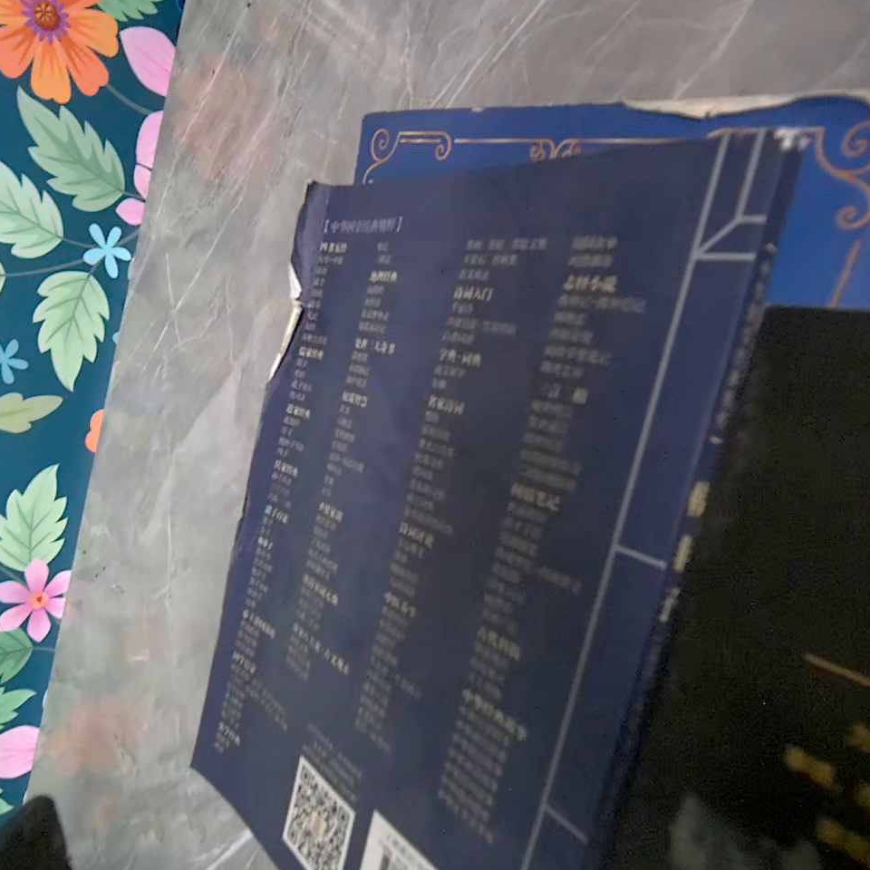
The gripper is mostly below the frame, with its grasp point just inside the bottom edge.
Is the target, the blue book at (442,516), left or right of where the fingers are? Reply in plain English.
Right, I think.
Could you estimate how far the blue book at (442,516) is from the camera? Reply in plain English.
14.7 cm or so.
